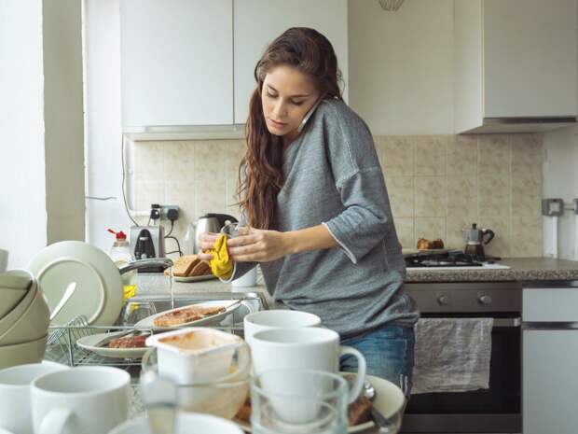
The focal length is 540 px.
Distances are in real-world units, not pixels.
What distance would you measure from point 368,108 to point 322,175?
5.64 feet

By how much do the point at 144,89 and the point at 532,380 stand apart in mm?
2029

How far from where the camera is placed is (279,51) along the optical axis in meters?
1.18

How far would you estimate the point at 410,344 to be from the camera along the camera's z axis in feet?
3.85

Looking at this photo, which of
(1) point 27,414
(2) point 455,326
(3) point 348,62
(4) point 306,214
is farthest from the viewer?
(3) point 348,62

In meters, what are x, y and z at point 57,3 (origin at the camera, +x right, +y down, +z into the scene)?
(-0.61, -0.56, 1.42)

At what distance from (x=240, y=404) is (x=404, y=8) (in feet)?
8.76

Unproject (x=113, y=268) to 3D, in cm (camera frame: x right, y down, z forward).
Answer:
(-31, 9, 97)

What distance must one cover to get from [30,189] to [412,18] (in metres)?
2.13

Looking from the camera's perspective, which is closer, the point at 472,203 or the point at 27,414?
the point at 27,414

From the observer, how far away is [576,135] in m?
2.60

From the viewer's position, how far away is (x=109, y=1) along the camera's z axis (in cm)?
278

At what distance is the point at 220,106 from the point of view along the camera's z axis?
7.95 ft

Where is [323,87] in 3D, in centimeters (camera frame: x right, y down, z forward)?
(8, -29, 120)

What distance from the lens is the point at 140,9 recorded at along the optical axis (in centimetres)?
240

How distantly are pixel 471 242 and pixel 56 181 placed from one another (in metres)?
1.91

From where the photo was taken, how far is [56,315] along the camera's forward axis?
0.90 meters

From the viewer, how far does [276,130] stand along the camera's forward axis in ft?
3.98

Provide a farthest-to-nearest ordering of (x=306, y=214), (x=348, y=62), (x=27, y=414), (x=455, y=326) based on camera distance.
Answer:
(x=348, y=62)
(x=455, y=326)
(x=306, y=214)
(x=27, y=414)

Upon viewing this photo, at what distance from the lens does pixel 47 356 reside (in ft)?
2.76

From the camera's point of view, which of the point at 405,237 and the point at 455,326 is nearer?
the point at 455,326

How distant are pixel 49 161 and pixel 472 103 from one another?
74.6 inches

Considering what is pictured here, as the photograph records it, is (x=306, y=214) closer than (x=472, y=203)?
Yes
